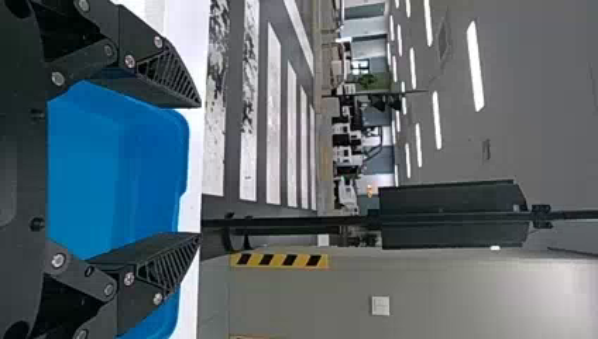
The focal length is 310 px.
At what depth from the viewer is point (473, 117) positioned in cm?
434.5

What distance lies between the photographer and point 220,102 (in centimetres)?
245.7

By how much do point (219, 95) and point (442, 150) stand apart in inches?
177.83

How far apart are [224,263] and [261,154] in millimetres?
1329

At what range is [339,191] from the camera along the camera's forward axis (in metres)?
7.75

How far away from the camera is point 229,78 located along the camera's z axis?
2.62 metres

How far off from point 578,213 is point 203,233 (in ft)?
6.85

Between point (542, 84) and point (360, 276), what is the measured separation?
2500 mm

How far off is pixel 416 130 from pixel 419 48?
73.28 inches

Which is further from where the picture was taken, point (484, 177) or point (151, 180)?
point (484, 177)

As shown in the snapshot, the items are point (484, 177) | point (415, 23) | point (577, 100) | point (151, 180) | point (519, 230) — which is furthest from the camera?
point (415, 23)

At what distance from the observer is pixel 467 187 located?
5.244 feet

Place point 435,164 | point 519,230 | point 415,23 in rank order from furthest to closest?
point 415,23, point 435,164, point 519,230

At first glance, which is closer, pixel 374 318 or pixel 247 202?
pixel 374 318

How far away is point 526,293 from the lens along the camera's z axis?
77.63 inches

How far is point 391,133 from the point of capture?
24.988 feet

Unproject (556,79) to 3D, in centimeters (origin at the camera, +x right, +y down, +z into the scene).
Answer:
(222.7, -77.7, 266.9)

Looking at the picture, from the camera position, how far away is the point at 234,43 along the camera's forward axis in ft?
9.08

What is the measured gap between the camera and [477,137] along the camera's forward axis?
4.20 metres

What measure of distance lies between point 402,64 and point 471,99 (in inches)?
119.88

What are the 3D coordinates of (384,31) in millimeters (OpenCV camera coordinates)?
(1949, -3275, 7320)

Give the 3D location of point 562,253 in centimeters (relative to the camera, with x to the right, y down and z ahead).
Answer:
(196.2, 64.7, 230.1)

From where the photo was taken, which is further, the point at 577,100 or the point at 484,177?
the point at 484,177
